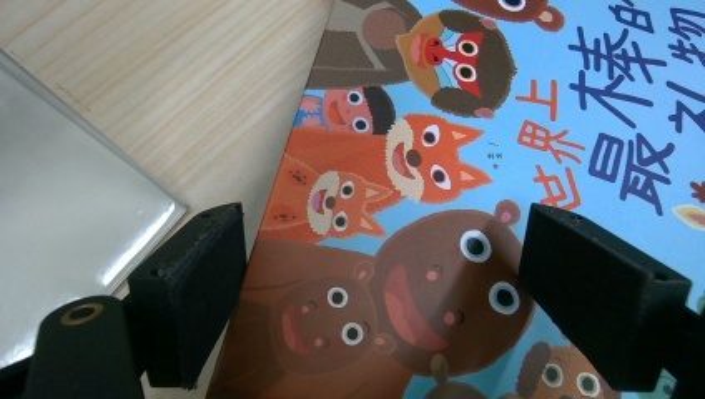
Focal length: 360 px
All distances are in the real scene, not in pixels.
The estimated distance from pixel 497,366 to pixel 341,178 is 6.3 centimeters.
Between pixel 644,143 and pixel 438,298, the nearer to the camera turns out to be pixel 438,298.
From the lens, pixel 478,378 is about 8.8 centimeters away.
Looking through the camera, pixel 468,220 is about 10.0 centimeters away.
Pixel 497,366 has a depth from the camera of 8.9 centimeters.
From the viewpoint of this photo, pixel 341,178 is 10.2 centimeters away.
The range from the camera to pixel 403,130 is 10.8 centimeters.
